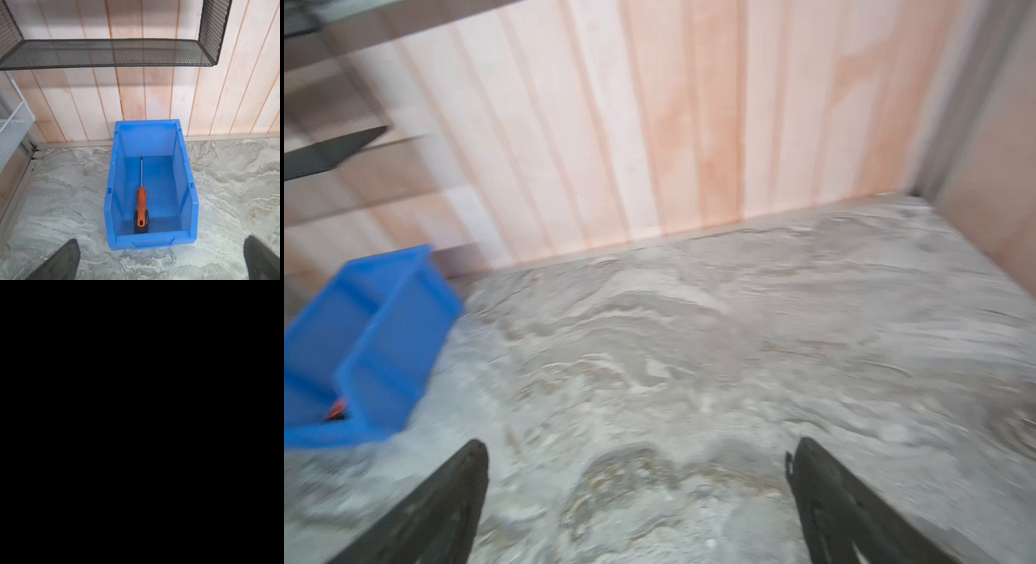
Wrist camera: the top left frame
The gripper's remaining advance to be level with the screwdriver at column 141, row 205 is 20.5 cm.
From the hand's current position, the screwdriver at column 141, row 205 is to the left.
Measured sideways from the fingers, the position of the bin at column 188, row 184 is 4.9 cm right.
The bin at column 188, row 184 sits 30.1 cm from the camera.
